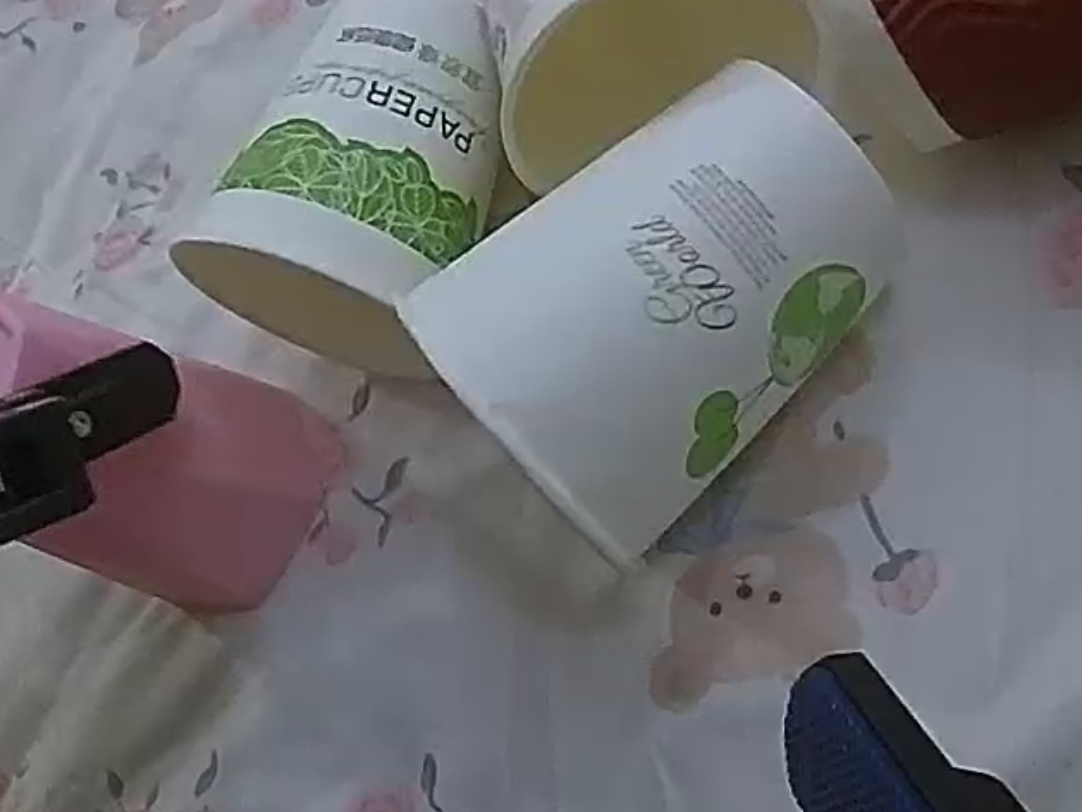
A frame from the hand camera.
If the slightly pink block @ (200,516) were picked up and set down at the cup, it would have traveled across the image to the right.
The slightly pink block @ (200,516) is the target; the vertical direction the cup needs to travel in the image is down.
Camera depth of the cup relative to the slightly pink block @ (200,516): closer.
